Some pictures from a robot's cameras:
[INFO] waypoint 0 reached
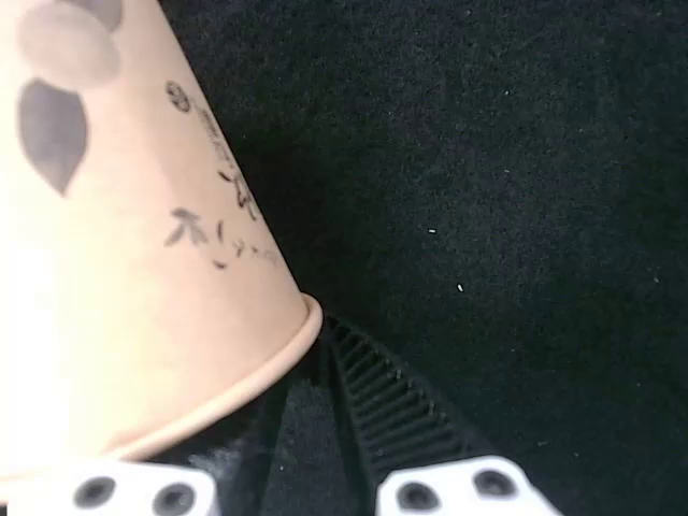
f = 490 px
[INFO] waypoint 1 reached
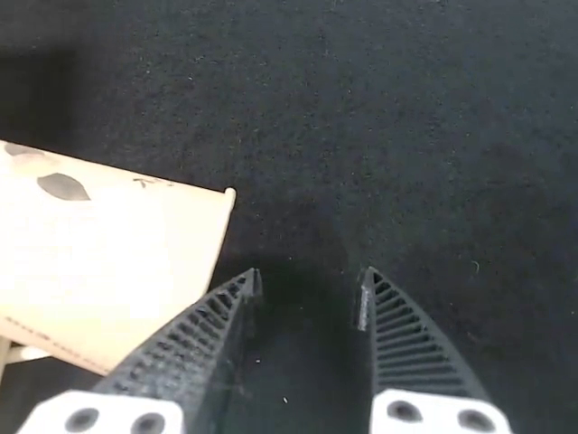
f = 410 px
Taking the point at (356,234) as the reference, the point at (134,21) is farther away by 57 millimetres.
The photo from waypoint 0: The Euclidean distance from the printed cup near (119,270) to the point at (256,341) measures 31 millimetres.
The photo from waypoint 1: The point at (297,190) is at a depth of 188 millimetres.
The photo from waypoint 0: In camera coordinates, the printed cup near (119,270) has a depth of 84 millimetres.
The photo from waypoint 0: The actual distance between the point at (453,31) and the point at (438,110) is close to 23 millimetres.
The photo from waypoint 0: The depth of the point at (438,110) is 136 millimetres.
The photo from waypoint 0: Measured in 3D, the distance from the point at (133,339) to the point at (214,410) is 19 millimetres.
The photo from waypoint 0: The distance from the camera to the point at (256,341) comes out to 101 millimetres.
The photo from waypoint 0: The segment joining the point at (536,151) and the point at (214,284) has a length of 94 millimetres.
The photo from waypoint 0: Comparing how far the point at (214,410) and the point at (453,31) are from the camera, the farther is the point at (453,31).
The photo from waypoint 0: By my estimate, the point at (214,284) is 92 millimetres from the camera.
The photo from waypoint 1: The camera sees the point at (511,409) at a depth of 152 millimetres.
